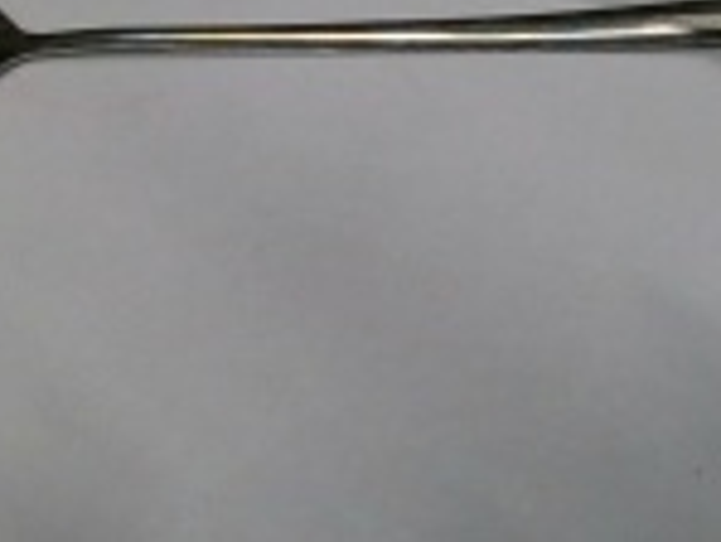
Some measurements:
the steel spoon located at x=21, y=36 camera depth (mm): 181
camera-to-point x=128, y=142 distance (mm): 169
point x=641, y=41 vs point x=108, y=254 nearer: point x=108, y=254
real distance point x=539, y=239 to the steel spoon located at x=21, y=36 (mm): 97
depth gap point x=583, y=36 vs point x=539, y=239 (mm): 24
point x=128, y=142 to point x=583, y=36 straight line (mm): 79
